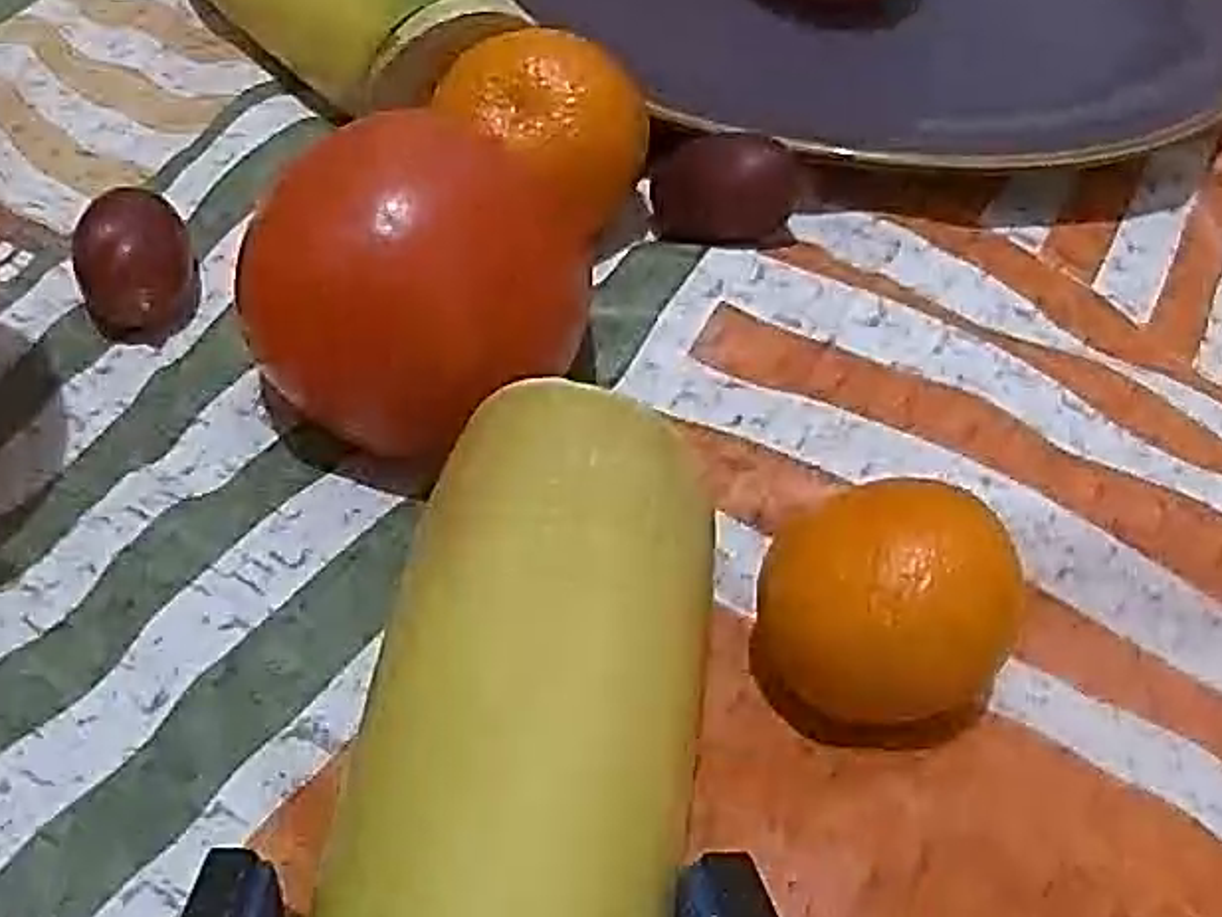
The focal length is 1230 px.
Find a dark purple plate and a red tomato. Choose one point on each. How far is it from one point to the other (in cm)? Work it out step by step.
Dark purple plate: pixel (1080, 18), depth ≈ 23.0 cm
Red tomato: pixel (408, 268), depth ≈ 15.4 cm
Offset across the image ≈ 17.0 cm
Depth offset = 23.0 - 15.4 = 7.6 cm
Straight-line distance = √(offset across the image² + depth offset²) = √(17.0² + 7.6²) = 18.6 cm
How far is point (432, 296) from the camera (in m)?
0.15
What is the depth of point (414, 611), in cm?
13.2
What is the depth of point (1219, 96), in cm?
19.5
